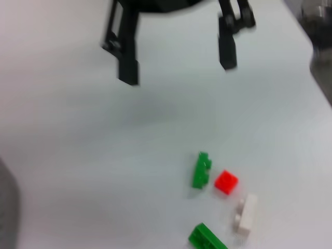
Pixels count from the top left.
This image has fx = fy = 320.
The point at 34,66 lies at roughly 0.40 meters from the camera.
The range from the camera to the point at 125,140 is 0.32 meters.
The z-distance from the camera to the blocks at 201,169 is 0.28 meters.
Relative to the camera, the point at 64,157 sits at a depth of 0.32 meters.
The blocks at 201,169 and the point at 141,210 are 0.06 meters apart.
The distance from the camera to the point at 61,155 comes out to 0.32 meters.
